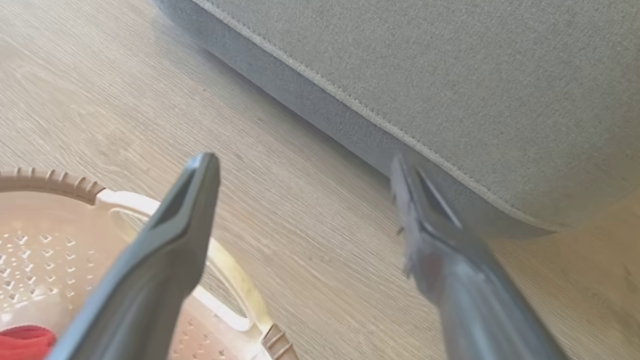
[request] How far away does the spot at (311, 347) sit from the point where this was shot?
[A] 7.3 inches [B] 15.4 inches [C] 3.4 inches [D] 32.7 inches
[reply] [B]
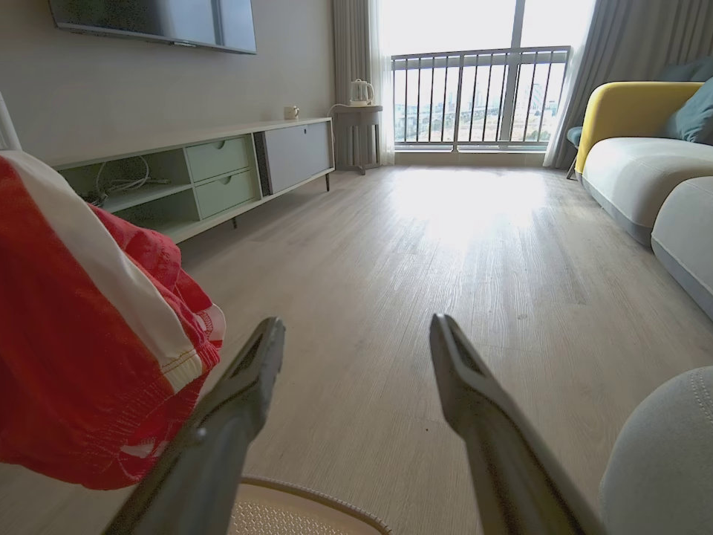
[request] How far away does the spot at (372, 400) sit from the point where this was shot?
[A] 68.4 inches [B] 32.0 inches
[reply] [B]
